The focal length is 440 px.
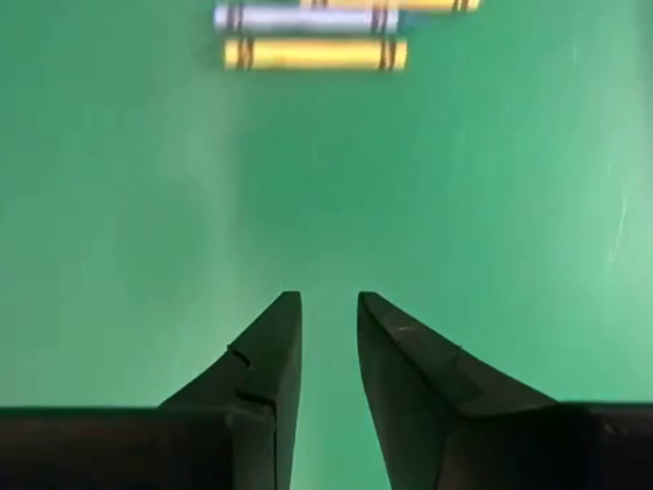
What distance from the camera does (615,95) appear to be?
217 mm

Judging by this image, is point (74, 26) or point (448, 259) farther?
point (448, 259)

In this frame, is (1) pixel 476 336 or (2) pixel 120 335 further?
(1) pixel 476 336

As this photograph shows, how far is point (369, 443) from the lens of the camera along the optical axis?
23.1 cm

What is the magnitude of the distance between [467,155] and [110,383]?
0.655 feet

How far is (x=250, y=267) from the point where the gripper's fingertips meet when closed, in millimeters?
103

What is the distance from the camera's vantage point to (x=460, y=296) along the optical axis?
0.732ft

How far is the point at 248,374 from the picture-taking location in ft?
0.215

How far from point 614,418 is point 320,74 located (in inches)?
7.16

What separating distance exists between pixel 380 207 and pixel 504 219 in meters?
0.062

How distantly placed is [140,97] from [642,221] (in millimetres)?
248

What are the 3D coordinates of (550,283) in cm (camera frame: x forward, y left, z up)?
(22.9, -11.2, -1.9)

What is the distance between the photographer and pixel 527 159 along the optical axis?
0.216 m

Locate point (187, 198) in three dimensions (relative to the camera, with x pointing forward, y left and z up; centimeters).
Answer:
(19.4, 6.3, 2.1)

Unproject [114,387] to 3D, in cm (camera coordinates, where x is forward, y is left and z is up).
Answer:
(20.5, 10.1, -6.8)

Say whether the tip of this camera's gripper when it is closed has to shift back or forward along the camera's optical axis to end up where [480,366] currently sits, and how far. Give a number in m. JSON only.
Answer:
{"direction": "back", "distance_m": 0.038}

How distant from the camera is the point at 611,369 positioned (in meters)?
0.244

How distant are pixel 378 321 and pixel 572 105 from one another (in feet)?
0.597

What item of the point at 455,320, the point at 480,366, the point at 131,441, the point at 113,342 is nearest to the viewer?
the point at 131,441

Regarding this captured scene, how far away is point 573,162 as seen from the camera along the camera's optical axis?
22.0 cm

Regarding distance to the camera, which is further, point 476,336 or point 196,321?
point 476,336

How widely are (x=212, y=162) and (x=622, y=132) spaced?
0.641 ft

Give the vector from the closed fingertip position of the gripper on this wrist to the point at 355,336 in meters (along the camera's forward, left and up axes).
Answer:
(0.109, -0.011, -0.027)

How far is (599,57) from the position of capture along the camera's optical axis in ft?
0.696

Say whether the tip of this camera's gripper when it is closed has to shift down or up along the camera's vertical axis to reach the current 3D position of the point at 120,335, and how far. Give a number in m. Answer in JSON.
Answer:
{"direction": "down", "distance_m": 0.025}

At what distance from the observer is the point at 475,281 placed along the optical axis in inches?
8.78

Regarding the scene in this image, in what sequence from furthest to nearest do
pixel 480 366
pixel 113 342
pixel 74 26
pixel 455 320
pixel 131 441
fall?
pixel 455 320 > pixel 113 342 > pixel 74 26 > pixel 480 366 > pixel 131 441
